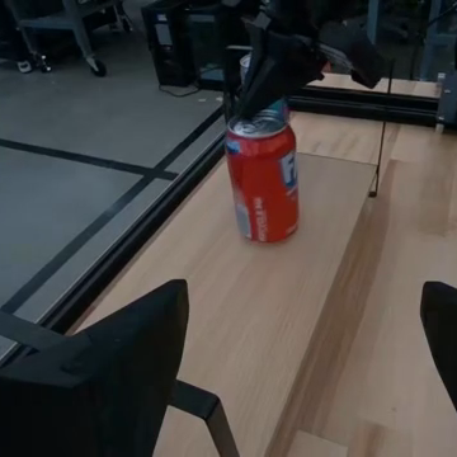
Query: Should the jaws be shifted right to match up with the red can located at (259, 141)? Answer yes or no.
Result: no
Query: lateral/vertical alignment correction for the canned beverage located at (279, 107)
Result: 1.0 centimetres left, then 3.4 centimetres up
Query: Camera distance of the red can located at (259, 141)?
Result: 35.9 centimetres
Query: From the camera, how far is the canned beverage located at (279, 107)?
Result: 38.8 centimetres
Query: Relative to the claw's center line in the wrist camera, how far up or down is the red can located at (259, 141)?
Result: 0.8 centimetres up
